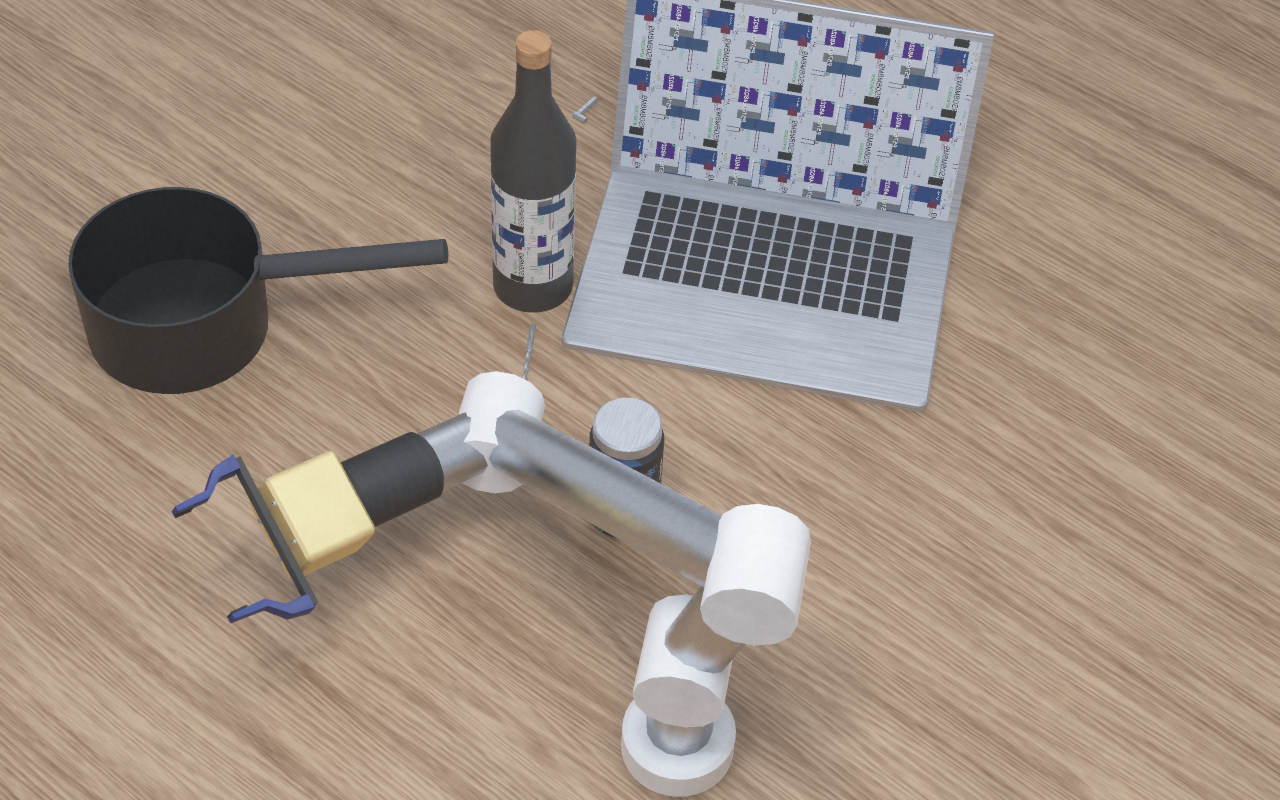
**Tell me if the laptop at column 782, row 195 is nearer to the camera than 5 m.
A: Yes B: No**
A

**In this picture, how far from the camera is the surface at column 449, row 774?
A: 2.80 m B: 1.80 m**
B

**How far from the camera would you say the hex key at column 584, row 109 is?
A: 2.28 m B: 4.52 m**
A

